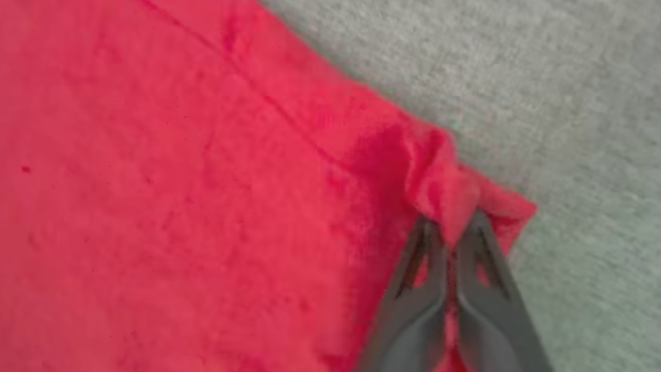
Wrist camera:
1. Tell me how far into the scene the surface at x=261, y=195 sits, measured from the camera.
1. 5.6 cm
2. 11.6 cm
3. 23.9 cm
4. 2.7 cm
2
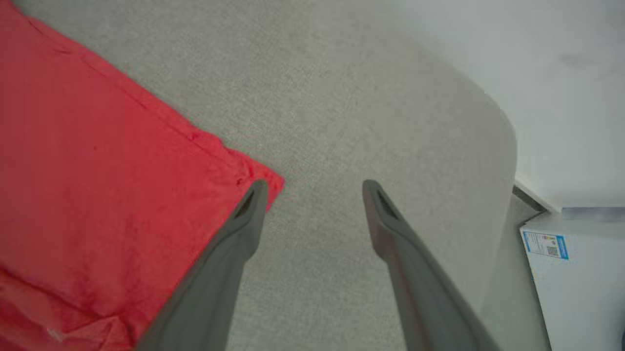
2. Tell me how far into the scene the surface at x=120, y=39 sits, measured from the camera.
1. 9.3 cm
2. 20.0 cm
2
